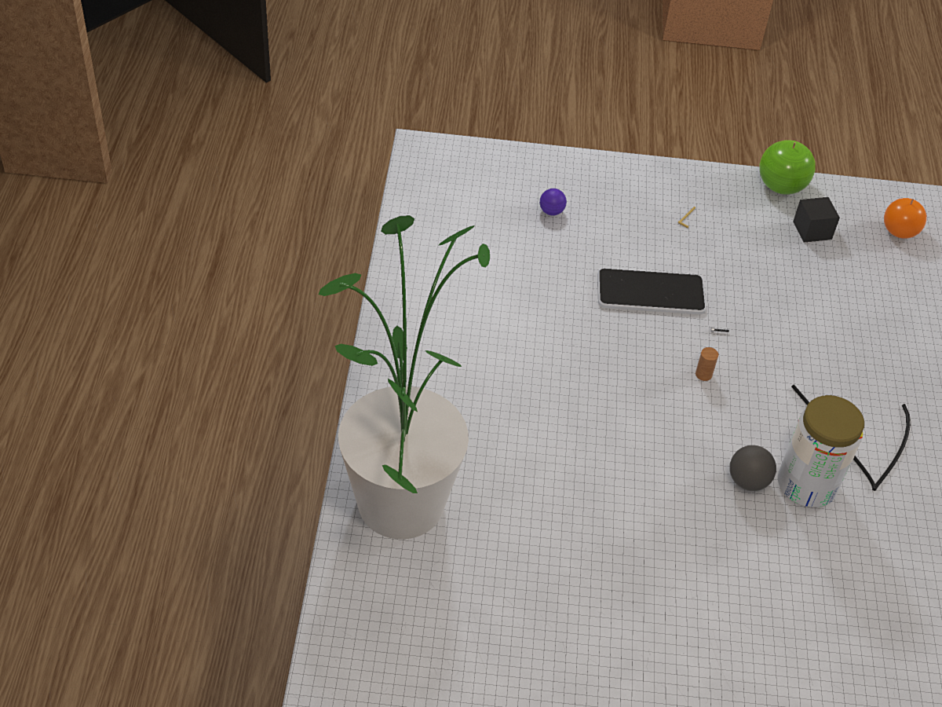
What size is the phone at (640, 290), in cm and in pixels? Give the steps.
True span: about 15.0 cm
Opposite edges: (597, 287), (704, 295)
Apparent span = sqrt((704 - 597)^2 + (295 - 287)^2) = 107 px
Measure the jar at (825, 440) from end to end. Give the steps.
True span: about 14.7 cm
Opposite edges: (797, 503), (844, 398)
Apparent span = sqrt((844 - 797)^2 + (503 - 398)^2) = 115 px
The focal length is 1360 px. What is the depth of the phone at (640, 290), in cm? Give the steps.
Distance = focal length * true span / apparent span = 1360 * 15.0 / 107 = 190.7 cm
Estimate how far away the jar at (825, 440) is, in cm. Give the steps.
Distance = focal length * true span / apparent span = 1360 * 14.7 / 115 = 173.8 cm
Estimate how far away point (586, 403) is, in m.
1.767
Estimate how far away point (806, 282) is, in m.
1.938
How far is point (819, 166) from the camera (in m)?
3.160
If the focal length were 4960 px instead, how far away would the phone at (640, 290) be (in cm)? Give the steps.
Distance = focal length * true span / apparent span = 4960 * 15.0 / 107 = 695.3 cm
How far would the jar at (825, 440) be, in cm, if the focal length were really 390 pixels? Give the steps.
Distance = focal length * true span / apparent span = 390 * 14.7 / 115 = 49.9 cm
